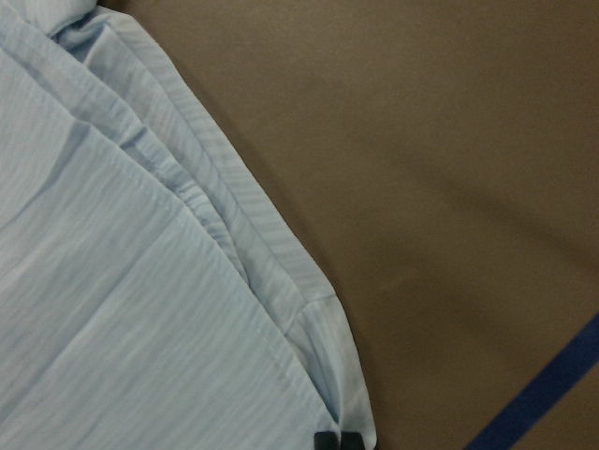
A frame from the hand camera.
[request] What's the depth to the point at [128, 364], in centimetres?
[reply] 17.9 cm
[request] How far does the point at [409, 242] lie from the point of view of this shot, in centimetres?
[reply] 15.5 cm
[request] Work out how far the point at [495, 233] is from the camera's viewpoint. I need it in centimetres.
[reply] 14.7 cm
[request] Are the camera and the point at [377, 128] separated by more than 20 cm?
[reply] no
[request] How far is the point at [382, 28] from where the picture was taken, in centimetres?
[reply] 16.1 cm
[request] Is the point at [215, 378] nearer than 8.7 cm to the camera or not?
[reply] no
